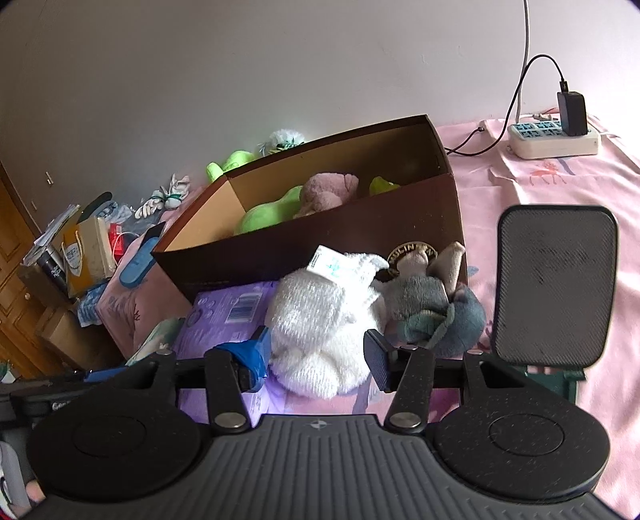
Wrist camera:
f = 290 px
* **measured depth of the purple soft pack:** 0.244 meters
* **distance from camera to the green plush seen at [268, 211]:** 0.353 meters
